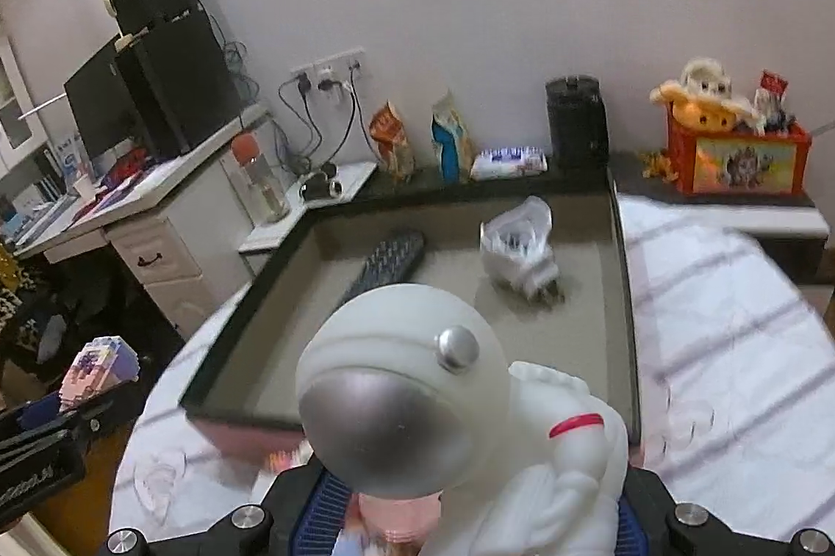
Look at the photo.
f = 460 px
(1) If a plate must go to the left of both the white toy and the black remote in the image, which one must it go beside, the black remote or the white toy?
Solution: the black remote
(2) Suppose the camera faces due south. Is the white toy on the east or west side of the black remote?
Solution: west
